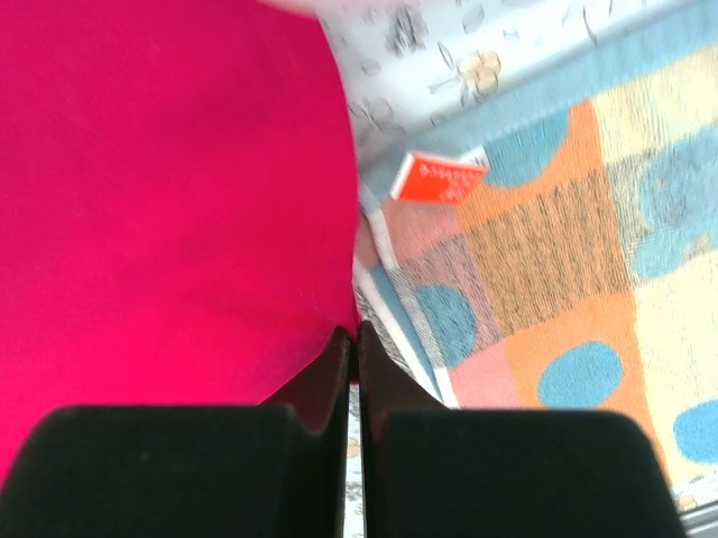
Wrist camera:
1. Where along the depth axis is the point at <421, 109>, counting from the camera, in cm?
About 16.6 cm.
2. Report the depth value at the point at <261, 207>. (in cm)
About 16.9 cm.
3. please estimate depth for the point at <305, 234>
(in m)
About 0.173 m.
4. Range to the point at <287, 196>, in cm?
About 16.8 cm.
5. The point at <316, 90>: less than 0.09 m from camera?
No.
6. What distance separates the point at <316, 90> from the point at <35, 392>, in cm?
About 18.0 cm.
